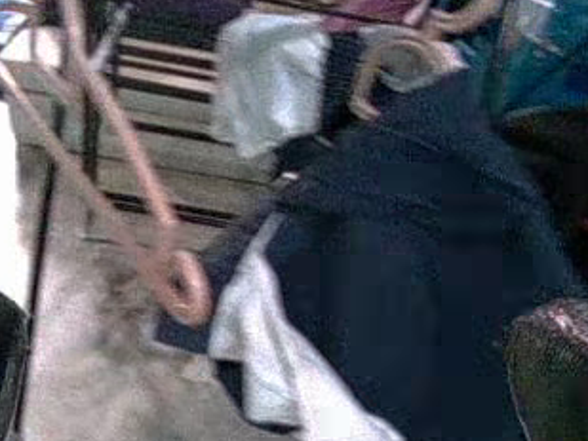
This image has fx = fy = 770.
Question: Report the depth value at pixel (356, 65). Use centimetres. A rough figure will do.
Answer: Depth: 47 centimetres.

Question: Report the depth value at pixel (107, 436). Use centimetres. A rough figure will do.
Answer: Depth: 108 centimetres.

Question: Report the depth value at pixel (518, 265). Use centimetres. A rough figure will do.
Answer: Depth: 41 centimetres.

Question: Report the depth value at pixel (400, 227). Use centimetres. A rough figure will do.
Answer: Depth: 42 centimetres.

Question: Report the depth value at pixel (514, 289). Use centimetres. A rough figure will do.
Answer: Depth: 41 centimetres.

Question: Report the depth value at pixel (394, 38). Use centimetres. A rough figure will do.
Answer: Depth: 45 centimetres.

